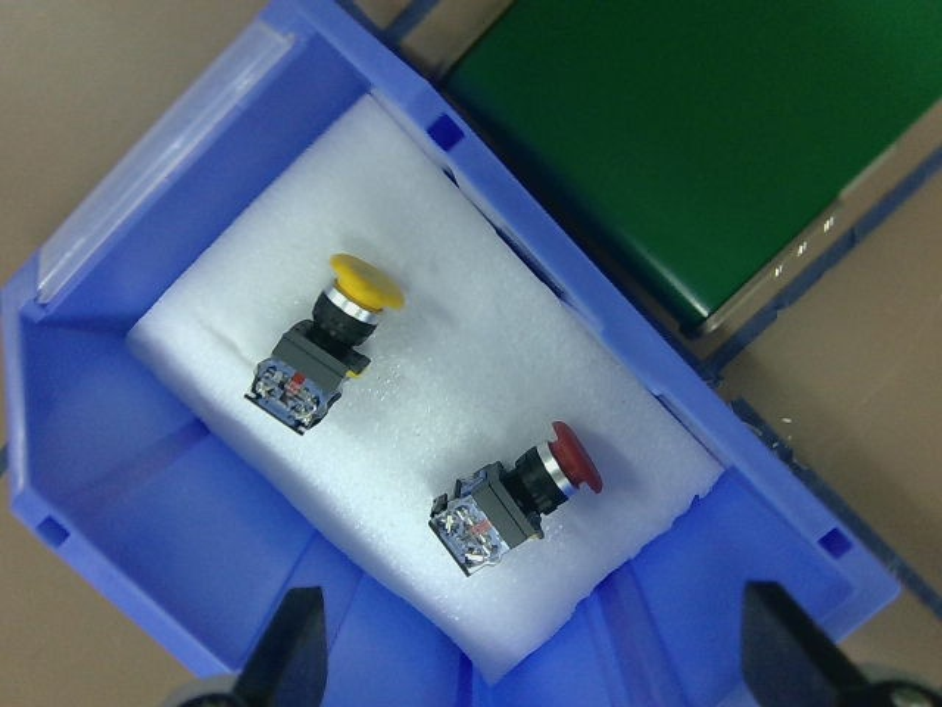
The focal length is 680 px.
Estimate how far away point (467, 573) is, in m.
0.32
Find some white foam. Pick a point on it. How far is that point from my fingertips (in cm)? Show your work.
Where the fingertips would meet: at (527, 600), depth ≈ 16.0 cm
White foam: at (482, 361), depth ≈ 30.3 cm
Forward = object depth - fingertip depth = 30.3 - 16.0 = 14.3 cm
Right of the fingertips ≈ -1.0 cm
Down from the fingertips ≈ -5.4 cm
Distance = √(forward² + right² + down²) = √(14.3² + (-1.0)² + (-5.4)²) = 15.3 cm
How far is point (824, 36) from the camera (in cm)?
26.2
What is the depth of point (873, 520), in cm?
33.1
